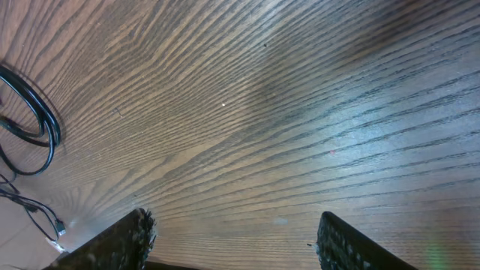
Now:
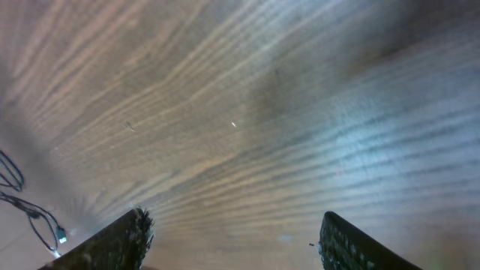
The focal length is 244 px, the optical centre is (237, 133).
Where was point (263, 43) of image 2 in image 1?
[250, 15]
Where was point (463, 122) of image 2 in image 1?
[462, 91]
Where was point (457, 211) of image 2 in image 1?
[455, 186]
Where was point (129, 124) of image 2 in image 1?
[117, 110]
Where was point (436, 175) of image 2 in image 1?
[434, 149]
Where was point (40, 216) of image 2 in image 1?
[38, 209]
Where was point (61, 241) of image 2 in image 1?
[61, 233]
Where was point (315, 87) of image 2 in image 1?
[306, 60]
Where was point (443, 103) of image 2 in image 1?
[441, 71]
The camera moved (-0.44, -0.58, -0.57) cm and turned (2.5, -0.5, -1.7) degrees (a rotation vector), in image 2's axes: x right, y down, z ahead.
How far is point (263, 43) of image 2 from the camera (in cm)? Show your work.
In image 1: (250, 15)
Lens distortion: small
With the camera's turn undone = (250, 15) rotated by (-2.5, 0.5, 1.7) degrees = (255, 28)
Shift in y = 28 − 43 = -15 px
Pixels from centre = 28 − 133 = -105 px
Depth = (focal length × move down − pixels from centre × move ahead) / shift = (244 × (-0.58) − (-105) × (-0.57)) / (-15) = (-141.52 − 59.85) / (-15) = -201.37 / (-15) = 13.4 cm
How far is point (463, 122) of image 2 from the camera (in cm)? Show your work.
In image 1: (462, 91)
Lens distortion: small
With the camera's turn undone = (462, 91) rotated by (-2.5, 0.5, 1.7) degrees = (466, 108)
Shift in y = 108 − 122 = -14 px
Pixels from centre = 108 − 133 = -25 px
Depth = (focal length × move down − pixels from centre × move ahead) / shift = (244 × (-0.58) − (-25) × (-0.57)) / (-14) = (-141.52 − 14.25) / (-14) = -155.77 / (-14) = 11.1 cm
